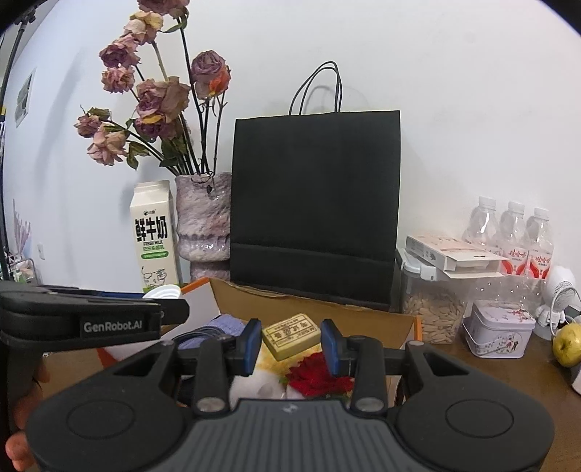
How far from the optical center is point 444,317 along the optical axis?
0.337 meters

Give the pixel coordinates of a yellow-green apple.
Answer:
(567, 345)

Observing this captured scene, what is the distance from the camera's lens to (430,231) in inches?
16.37

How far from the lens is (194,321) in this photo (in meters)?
0.386

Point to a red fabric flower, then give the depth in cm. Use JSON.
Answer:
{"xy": [320, 374], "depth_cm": 19.9}

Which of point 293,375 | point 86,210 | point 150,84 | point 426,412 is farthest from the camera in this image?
point 86,210

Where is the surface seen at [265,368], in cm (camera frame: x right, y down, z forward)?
(-2.5, 10.0, 24.0)

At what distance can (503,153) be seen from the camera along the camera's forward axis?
12.89 inches

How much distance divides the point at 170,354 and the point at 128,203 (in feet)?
2.327

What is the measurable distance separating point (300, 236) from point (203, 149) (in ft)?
0.657

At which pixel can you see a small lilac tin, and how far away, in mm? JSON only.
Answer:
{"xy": [499, 329], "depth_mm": 286}

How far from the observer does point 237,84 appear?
0.447 meters

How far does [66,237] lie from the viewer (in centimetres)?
81.3

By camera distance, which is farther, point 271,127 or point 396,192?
point 271,127

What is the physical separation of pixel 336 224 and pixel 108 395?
1.093 ft

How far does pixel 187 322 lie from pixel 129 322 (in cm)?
28.7

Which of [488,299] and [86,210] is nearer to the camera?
[488,299]

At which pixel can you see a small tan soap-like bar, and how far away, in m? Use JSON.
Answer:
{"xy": [291, 336], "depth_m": 0.143}

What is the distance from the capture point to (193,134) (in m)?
0.462

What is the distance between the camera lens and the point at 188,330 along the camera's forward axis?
371 mm

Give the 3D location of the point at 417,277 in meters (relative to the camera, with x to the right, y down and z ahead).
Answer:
(0.164, 0.019, 0.324)
